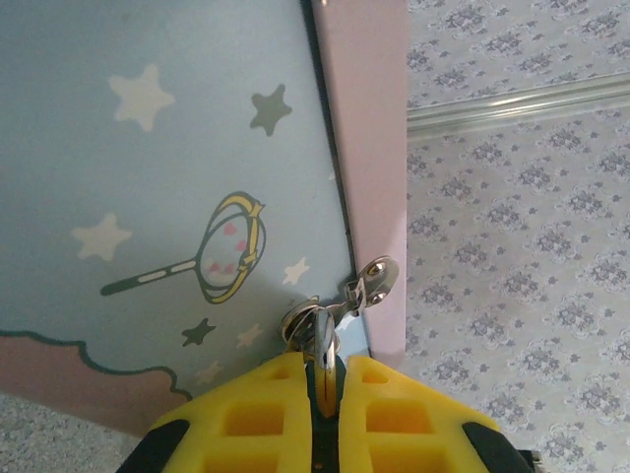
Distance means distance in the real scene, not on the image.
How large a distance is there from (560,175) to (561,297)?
8.10 inches

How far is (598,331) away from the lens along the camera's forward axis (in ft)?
1.866

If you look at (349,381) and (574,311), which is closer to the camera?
(349,381)

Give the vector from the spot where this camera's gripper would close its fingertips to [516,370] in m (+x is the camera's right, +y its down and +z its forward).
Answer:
(0.291, 0.162, 0.477)

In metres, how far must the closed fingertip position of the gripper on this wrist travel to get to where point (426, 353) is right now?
0.547

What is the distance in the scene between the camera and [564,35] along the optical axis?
55.2cm

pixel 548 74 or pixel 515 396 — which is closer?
pixel 515 396

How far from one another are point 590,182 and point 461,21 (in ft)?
1.146

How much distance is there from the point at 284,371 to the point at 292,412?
1.5 cm

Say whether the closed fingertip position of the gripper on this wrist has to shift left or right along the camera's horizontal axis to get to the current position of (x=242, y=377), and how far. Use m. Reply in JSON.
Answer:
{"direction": "left", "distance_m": 0.017}

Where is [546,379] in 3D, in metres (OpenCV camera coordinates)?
(0.333, 0.209, 0.560)

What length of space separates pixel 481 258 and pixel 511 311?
9.3 cm

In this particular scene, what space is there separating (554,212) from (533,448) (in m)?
0.361

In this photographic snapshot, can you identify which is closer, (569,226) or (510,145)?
(569,226)

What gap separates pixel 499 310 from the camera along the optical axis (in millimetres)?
597

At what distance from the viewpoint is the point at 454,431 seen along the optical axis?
0.198 feet

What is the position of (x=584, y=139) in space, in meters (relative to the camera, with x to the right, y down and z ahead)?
(0.455, -0.168, 0.657)

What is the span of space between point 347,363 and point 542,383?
0.601 metres

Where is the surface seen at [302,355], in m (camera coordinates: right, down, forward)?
(-0.004, 0.028, 0.092)

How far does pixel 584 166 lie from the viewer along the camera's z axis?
64.4cm

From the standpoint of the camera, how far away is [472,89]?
652mm

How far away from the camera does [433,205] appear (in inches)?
26.04

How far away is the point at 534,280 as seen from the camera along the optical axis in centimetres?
60.3

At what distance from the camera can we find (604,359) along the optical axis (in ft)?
1.828

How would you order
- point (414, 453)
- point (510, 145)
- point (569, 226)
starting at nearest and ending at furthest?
point (414, 453), point (569, 226), point (510, 145)

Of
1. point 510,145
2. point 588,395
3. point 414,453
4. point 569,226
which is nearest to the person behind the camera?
point 414,453

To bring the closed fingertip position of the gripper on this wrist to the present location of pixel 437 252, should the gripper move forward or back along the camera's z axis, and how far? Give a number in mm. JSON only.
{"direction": "forward", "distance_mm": 544}
